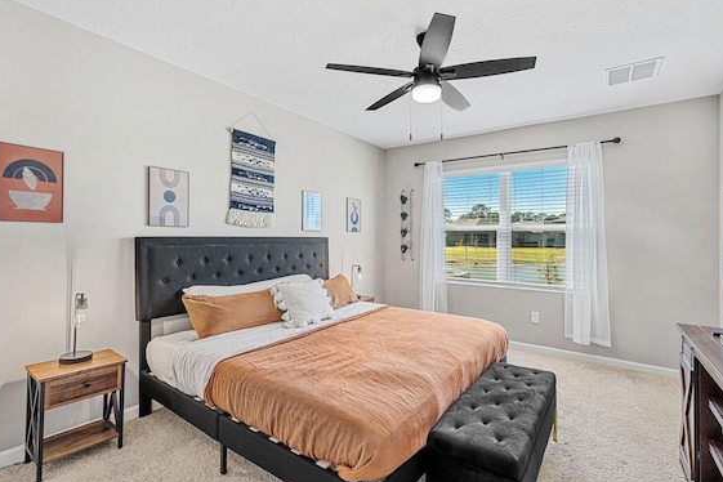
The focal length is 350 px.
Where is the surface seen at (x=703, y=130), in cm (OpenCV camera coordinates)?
(326, -105, 318)

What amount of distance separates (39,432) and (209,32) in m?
2.61

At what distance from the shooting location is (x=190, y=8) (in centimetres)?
222

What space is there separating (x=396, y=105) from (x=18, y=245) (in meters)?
3.14

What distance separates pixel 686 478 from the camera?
1853 mm

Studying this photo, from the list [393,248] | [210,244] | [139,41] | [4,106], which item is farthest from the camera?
[393,248]

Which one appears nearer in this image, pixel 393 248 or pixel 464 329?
pixel 464 329

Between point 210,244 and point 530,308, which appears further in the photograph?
point 530,308

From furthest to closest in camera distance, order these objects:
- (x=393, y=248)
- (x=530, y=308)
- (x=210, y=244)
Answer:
(x=393, y=248) > (x=530, y=308) > (x=210, y=244)

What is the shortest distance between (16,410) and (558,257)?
4.87 meters

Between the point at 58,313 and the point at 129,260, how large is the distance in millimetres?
525

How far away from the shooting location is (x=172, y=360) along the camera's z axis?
246 centimetres

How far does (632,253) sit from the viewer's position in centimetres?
351

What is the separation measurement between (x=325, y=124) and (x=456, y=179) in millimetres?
1904

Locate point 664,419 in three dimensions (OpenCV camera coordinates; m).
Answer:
(2.29, 1.35, 2.51)

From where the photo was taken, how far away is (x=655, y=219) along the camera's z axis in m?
3.40

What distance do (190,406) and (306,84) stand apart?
2.70 meters

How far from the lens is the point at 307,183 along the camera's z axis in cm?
416

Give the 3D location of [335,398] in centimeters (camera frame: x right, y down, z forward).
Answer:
(-12, 75, 166)

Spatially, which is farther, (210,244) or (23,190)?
(210,244)

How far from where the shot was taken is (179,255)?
2.92 meters

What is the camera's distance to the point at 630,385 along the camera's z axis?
309cm

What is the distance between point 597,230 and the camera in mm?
3637
